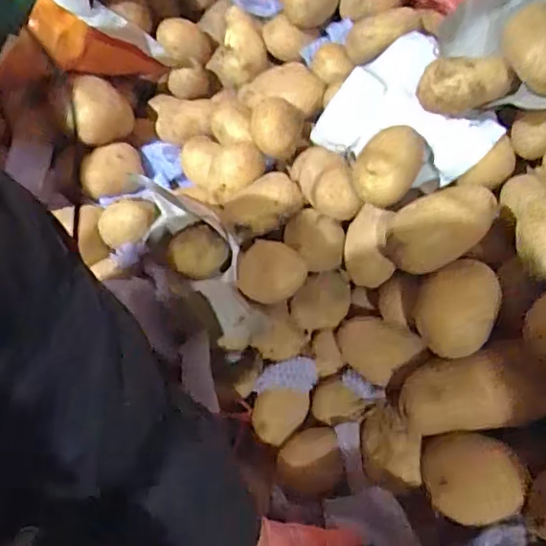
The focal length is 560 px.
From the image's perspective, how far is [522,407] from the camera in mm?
508

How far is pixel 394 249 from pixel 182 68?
0.427 meters

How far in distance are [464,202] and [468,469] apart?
0.785ft

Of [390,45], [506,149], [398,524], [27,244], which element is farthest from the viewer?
[390,45]

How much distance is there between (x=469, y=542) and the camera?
48.8 centimetres

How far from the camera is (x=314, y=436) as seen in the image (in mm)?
568

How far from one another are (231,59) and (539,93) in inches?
16.38

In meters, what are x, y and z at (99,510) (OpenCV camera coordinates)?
(-0.091, 0.124, 0.293)

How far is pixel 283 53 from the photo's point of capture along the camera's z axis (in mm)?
771

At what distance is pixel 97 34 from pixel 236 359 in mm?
426

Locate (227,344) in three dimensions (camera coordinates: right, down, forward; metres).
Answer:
(-0.051, 0.080, 0.624)

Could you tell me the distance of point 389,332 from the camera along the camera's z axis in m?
0.582

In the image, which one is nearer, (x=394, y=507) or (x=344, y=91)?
(x=394, y=507)

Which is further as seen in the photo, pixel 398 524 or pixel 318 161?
pixel 318 161

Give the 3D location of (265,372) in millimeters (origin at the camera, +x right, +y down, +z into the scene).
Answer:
(-8, 104, 589)

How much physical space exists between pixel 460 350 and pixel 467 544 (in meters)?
0.168

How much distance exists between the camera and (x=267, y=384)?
58.6 centimetres

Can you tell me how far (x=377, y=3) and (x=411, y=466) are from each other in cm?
56.7

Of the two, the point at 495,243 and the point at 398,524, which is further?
the point at 495,243

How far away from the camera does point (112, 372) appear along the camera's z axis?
30.1cm

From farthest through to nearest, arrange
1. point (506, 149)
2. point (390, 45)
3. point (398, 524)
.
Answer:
point (390, 45) > point (506, 149) > point (398, 524)

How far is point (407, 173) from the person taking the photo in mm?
536

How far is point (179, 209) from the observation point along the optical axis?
62.8 cm
